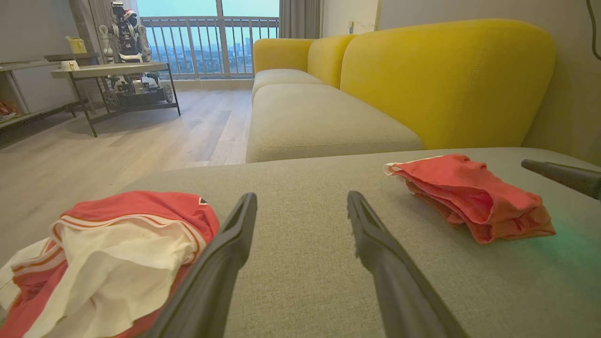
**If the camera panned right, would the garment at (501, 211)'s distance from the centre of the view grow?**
no

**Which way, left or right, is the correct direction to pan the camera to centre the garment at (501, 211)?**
right

